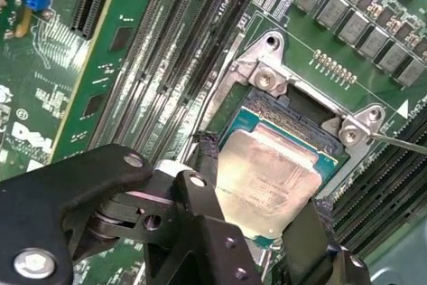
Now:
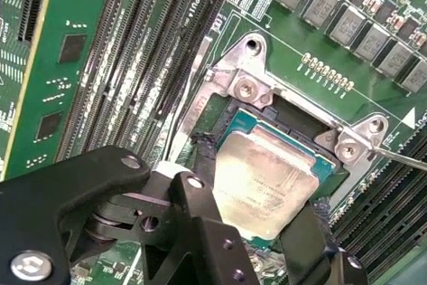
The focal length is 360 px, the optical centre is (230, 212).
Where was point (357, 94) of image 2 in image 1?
[359, 87]
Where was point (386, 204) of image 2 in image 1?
[381, 184]
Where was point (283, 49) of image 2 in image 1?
[298, 45]
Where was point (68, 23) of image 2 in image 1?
[121, 17]
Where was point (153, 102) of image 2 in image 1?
[182, 88]
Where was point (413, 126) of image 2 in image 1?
[406, 116]
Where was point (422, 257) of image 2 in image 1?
[411, 234]
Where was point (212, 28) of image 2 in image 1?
[238, 25]
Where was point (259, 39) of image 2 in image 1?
[278, 36]
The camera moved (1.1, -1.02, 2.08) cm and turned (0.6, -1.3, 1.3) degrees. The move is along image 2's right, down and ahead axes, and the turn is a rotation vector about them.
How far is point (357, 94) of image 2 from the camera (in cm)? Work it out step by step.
Match in image 1: (359, 87)
Lens distortion: small
With the camera's turn undone = (359, 87) rotated by (-0.6, 1.3, -1.3) degrees = (365, 87)
Parallax in x = 365 - 357 = 8 px, too small to triangulate
Estimated depth ≈ 13.2 cm
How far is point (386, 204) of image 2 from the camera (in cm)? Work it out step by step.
Match in image 1: (381, 184)
Lens distortion: small
With the camera's turn undone = (381, 184) rotated by (-0.6, 1.3, -1.3) degrees = (390, 184)
Parallax in y = 184 - 204 = -20 px
Pixels from centre = 184 - 212 = -28 px
Depth = (focal length * move down - pixels from centre * move ahead) / parallax = (360 * (-1.02) - (-28) * 2.08) / (-20) = (-367.2 - (-58.24)) / (-20) = -308.96 / (-20) = 15.4 cm
